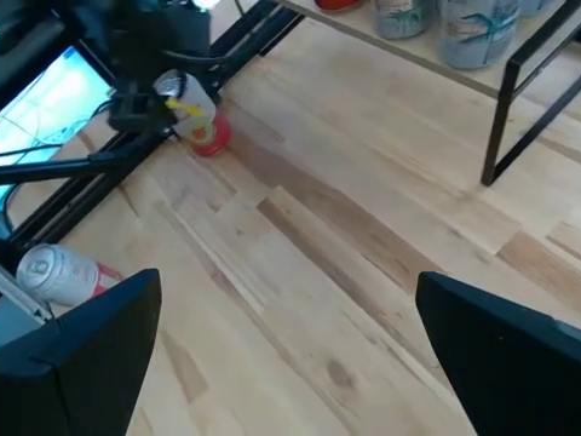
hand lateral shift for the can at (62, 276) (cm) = left 24.0
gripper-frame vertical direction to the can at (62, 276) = down
